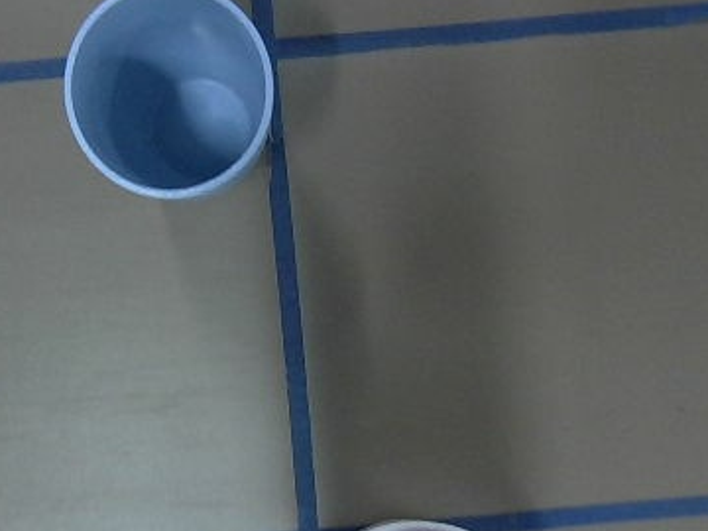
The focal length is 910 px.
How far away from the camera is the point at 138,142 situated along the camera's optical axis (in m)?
0.425

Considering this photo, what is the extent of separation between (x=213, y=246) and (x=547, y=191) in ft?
0.541

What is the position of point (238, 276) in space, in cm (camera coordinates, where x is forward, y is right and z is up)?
(44.7, -5.7, -0.5)

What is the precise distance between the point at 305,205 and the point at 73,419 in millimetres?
156

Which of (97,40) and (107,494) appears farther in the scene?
(107,494)

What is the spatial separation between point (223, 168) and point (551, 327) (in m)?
0.179

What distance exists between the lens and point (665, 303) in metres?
0.459

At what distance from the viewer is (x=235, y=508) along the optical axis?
1.461 feet

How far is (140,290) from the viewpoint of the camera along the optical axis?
444mm

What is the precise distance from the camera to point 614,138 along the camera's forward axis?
457 millimetres

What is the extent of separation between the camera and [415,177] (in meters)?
0.451

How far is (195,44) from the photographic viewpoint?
407 millimetres

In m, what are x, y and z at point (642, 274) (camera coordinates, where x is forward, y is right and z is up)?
(0.458, 0.141, -0.005)

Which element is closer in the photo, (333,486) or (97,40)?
(97,40)

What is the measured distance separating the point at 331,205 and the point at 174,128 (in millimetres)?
85

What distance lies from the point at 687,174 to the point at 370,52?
6.48 inches

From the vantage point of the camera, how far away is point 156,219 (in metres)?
0.444

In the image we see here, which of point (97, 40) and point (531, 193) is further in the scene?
point (531, 193)

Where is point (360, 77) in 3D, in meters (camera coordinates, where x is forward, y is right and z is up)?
(0.450, 0.003, 0.090)

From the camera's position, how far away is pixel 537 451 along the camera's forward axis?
0.455 meters

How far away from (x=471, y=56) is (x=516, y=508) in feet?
0.732
